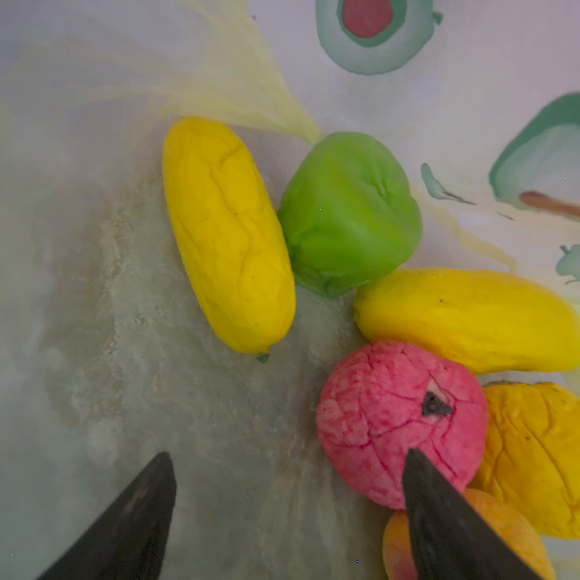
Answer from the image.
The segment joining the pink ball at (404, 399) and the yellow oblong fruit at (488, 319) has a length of 7.5 cm.
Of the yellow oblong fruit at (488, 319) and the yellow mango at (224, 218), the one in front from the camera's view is the yellow mango.
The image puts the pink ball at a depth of 13.1 cm.
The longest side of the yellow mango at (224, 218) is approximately 11.7 cm.
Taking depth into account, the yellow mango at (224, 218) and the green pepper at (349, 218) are 5.7 cm apart.
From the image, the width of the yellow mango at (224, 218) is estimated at 4.7 cm.
